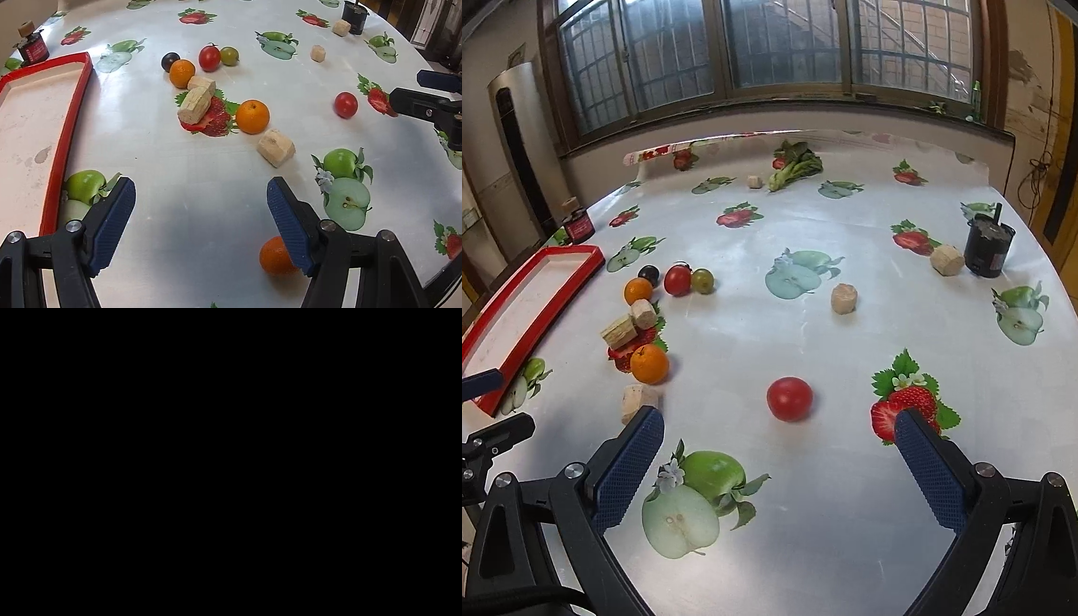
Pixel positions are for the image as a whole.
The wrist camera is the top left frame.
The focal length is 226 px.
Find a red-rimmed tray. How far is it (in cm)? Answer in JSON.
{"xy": [76, 100], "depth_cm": 24.9}
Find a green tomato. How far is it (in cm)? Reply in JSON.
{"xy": [229, 56], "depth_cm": 29.5}
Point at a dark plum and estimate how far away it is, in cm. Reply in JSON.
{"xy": [169, 60], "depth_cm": 29.1}
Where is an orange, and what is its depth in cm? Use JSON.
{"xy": [252, 117], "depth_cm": 21.6}
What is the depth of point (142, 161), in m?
0.22
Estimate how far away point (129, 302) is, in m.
0.13
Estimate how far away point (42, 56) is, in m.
0.36
